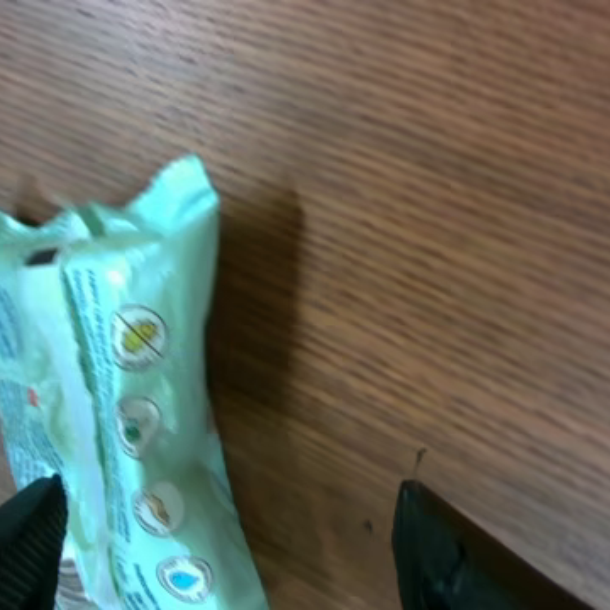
Should the hand be moved left or right to match up with the green packet? Reply in plain English.
To center on the green packet, the arm must translate left.
Which way, up or down in the wrist camera picture, should the jaws move so they point straight at the green packet? Reply in plain English.
Aiming the end effector at the green packet requires, in the camera image, a move up.
From the camera, how far is the green packet? Reply in plain English.
In this image, the depth of the green packet is roughly 4.3 inches.
